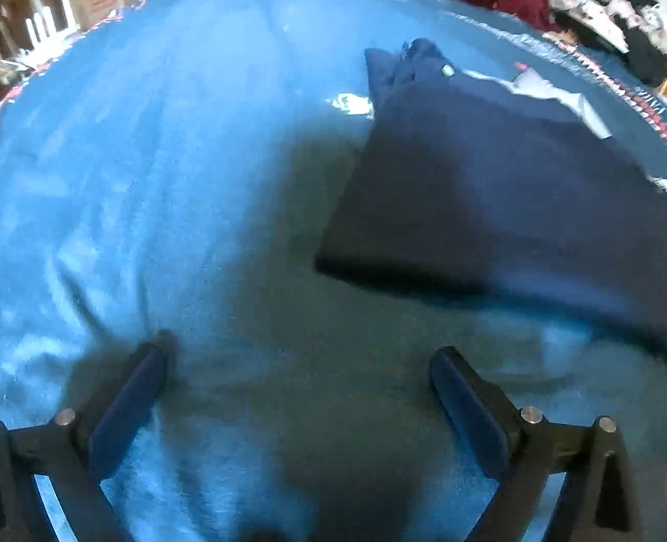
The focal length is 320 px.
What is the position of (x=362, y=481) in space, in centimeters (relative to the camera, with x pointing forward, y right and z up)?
(8.6, 1.1, -6.8)

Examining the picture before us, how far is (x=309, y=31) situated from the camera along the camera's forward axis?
267mm

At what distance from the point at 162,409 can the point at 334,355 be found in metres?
0.062

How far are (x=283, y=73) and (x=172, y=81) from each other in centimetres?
8.4

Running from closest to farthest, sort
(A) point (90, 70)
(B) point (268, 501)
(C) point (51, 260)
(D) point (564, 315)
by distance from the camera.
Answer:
(B) point (268, 501), (C) point (51, 260), (D) point (564, 315), (A) point (90, 70)

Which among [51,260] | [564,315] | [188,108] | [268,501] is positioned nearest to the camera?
[268,501]

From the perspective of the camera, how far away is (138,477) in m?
0.072

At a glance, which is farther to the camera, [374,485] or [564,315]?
[564,315]

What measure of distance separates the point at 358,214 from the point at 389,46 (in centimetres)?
27.2

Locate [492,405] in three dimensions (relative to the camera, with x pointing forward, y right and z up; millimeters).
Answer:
(73, 45, -37)

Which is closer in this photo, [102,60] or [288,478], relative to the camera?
[288,478]

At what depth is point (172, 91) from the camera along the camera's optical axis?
165mm

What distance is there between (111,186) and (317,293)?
0.370 ft

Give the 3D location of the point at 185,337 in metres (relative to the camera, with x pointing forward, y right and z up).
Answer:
(0.101, -0.052, -0.024)

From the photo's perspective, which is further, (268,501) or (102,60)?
(102,60)

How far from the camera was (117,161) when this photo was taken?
0.130 metres

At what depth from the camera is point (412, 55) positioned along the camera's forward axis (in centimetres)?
25.6

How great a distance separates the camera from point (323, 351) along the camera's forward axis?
0.350 feet

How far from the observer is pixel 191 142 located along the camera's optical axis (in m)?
0.144

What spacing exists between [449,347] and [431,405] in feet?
0.071

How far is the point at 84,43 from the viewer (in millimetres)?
231

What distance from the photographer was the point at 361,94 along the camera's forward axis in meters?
0.212

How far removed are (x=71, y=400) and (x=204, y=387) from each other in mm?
56
